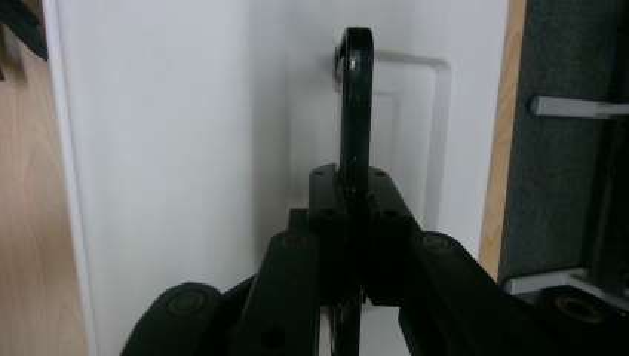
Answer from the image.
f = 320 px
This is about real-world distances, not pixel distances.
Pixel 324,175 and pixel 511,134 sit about 37.4 centimetres from each other.
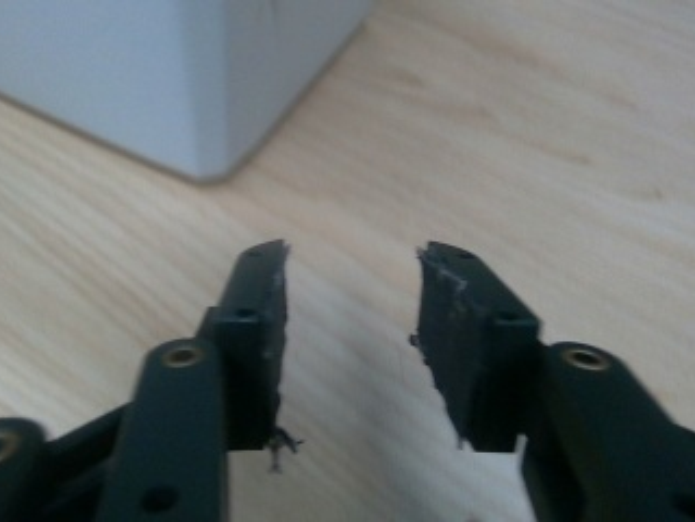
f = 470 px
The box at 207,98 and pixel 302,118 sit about 6.6 centimetres from each other.
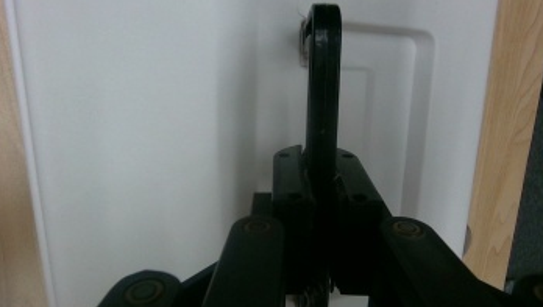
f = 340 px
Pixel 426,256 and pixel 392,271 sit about 0.7 centimetres from each other.
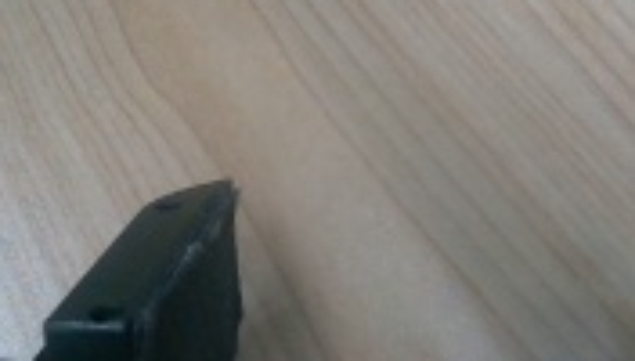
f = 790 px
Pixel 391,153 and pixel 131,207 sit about 4.0 centimetres from each other.
